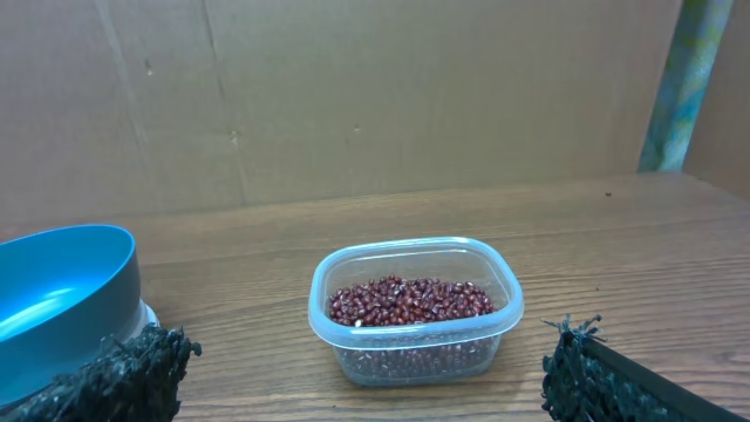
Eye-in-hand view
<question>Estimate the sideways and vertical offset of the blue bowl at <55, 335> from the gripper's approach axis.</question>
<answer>8.2 in left; 4.2 in down.</answer>
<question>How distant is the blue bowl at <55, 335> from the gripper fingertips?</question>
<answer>Approximately 10.2 in.</answer>
